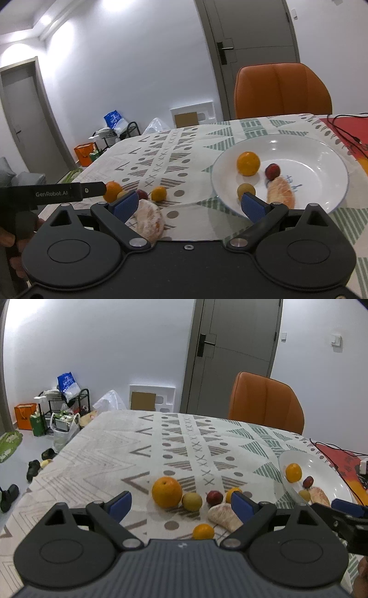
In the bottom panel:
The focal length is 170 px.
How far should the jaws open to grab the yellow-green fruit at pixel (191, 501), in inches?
around 1.1 inches
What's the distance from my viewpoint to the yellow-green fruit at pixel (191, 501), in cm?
around 21.9 centimeters
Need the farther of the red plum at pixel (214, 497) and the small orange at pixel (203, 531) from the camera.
the red plum
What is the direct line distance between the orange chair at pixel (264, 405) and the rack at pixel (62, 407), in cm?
around 182.9 centimeters
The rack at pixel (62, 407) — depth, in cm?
around 143.8 centimeters
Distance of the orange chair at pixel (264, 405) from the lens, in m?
around 0.767 meters
